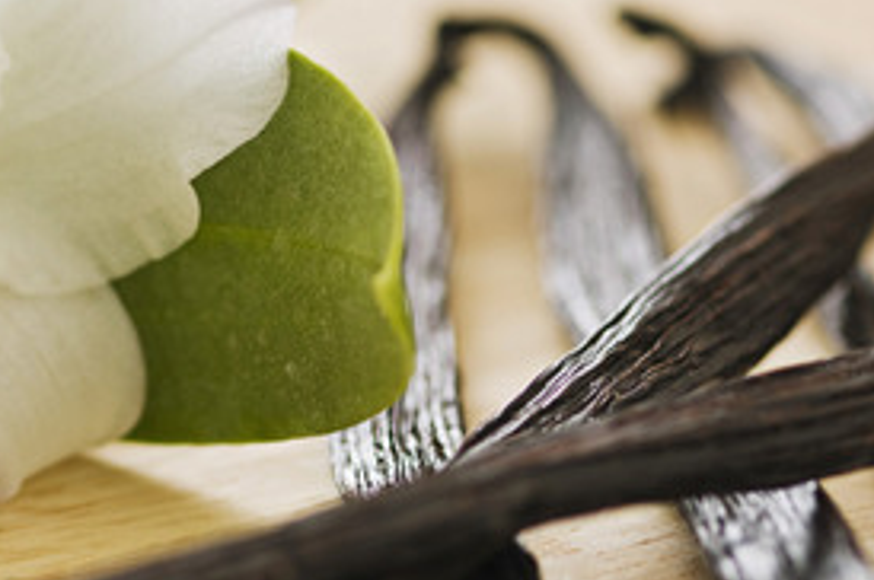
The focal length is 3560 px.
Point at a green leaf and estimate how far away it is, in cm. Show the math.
Pixel: (282, 282)
Opposite edges: (215, 441), (352, 97)
Apparent size = √((352 − 215)² + (441 − 97)²) = 370 px
Real size ≈ 2.4 cm
Depth = focal length × real size ÷ apparent size = 3560 × 2.4 ÷ 370 = 23.1 cm
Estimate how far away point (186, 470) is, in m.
0.25
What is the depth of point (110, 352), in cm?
23.5
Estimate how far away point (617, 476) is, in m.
0.22
